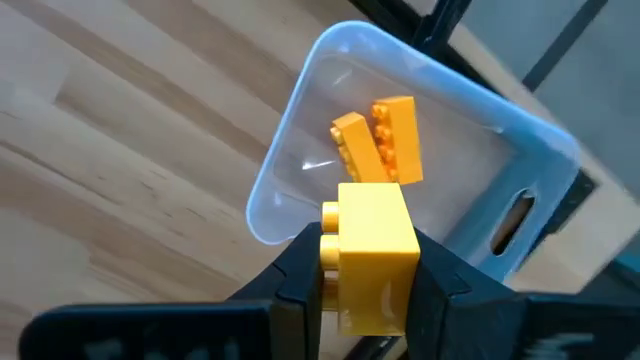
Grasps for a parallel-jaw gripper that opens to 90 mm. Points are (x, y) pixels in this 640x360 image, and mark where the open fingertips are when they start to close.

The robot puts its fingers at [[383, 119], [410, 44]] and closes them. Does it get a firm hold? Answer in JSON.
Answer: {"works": false, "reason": "off_balance"}

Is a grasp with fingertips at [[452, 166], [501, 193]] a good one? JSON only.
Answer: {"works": false, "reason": "misses"}

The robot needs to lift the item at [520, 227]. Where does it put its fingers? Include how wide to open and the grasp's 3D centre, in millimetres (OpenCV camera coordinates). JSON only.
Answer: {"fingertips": [[456, 118], [486, 78]], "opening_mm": 32, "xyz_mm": [99, -56, 219]}

